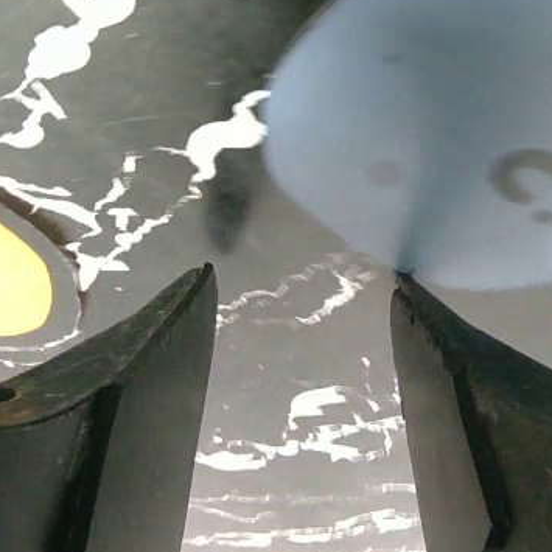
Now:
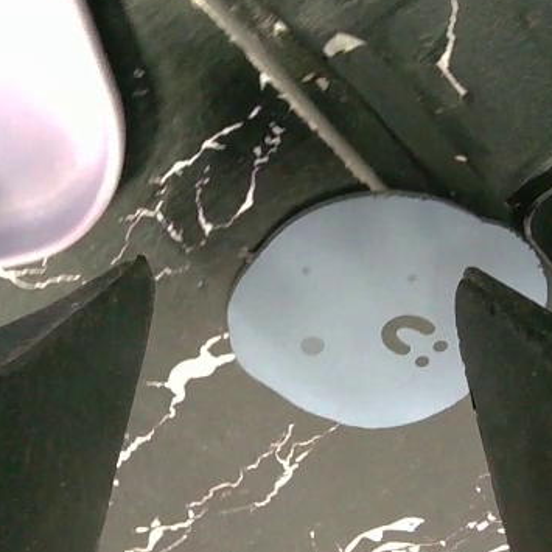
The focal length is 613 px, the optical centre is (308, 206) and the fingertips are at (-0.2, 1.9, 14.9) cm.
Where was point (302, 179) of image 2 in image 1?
out of view
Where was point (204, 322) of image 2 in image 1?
[245, 63]
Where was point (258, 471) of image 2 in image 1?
[306, 284]
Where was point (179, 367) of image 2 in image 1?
[204, 131]
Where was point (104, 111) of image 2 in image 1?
out of view
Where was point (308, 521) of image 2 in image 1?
[363, 347]
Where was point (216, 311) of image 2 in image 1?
[267, 50]
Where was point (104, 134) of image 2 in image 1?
out of view
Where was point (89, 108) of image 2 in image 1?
out of view
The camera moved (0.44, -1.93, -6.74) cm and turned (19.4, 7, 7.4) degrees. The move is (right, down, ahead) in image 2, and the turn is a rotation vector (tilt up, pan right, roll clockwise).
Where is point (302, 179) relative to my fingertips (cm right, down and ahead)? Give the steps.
Match in image 1: out of view, so can't triangulate
Estimated depth ≈ 15.5 cm
Right of the camera = (x - centre x) · depth / focal length = (302 - 308) · 15.5 / 613 = -0.2 cm
Down from the camera = (y - centre y) · depth / focal length = (179 - 206) · 15.5 / 613 = -0.7 cm
Offset = (right, down, depth) - fingertips = (-0.2, -0.7, 15.5) - (-0.2, 1.9, 14.9) = (0.0, -2.6, 0.6) cm
Is that point where the fingertips would close? no
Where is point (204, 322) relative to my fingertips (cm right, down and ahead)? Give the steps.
Match in image 1: (245, 63)
Lens distortion: small
With the camera's turn undone = (245, 63) rotated by (-19.4, -7, -7.4) degrees = (165, 287)
Disparity in x = 165 - 204 = -39 px
Pixels from centre = 165 - 308 = -143 px
Depth = (focal length · move right - pixels from centre · move ahead) / disparity = (613 · 0.44 - (-143) · (-6.74)) / (-39) = (269.72 - 963.82) / (-39) = -694.1 / (-39) = 17.8 cm
Right of the camera = (x - centre x) · depth / focal length = (204 - 308) · 17.8 / 613 = -3.0 cm
Down from the camera = (y - centre y) · depth / focal length = (322 - 206) · 17.8 / 613 = 3.4 cm
Offset = (right, down, depth) - fingertips = (-3.0, 3.4, 17.8) - (-0.2, 1.9, 14.9) = (-2.8, 1.5, 2.9) cm
Is that point where the fingertips would close? no
